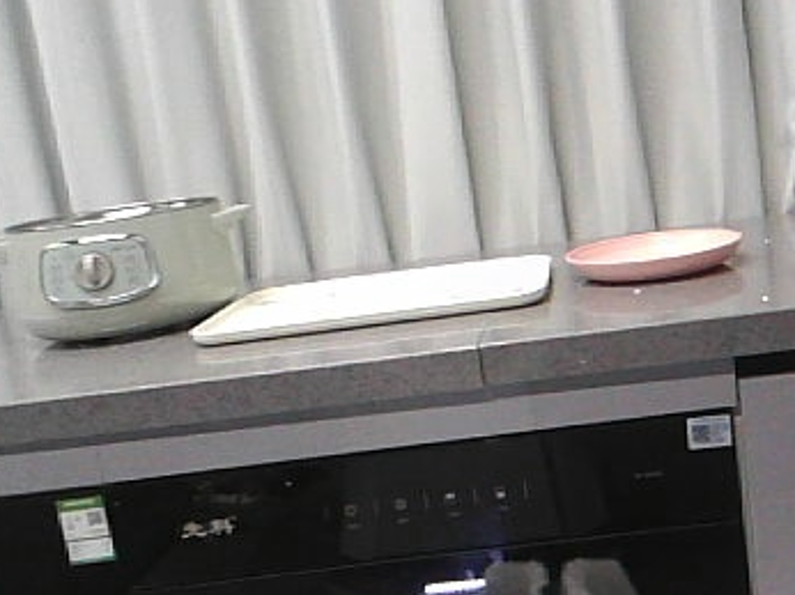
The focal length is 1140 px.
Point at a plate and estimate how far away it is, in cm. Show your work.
Location: (697, 258)
Opposite edges: (571, 265), (736, 245)
Span in the image = √((736 − 571)² + (265 − 245)²) = 166 px
Physical span ≈ 17.8 cm
Distance from the camera = focal length × physical span ÷ span in the image = 1140 × 17.8 ÷ 166 = 122.2 cm
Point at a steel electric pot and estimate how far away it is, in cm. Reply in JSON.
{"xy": [139, 265], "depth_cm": 125.2}
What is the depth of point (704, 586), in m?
1.09
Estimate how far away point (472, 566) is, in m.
1.09
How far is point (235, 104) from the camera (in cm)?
162.3
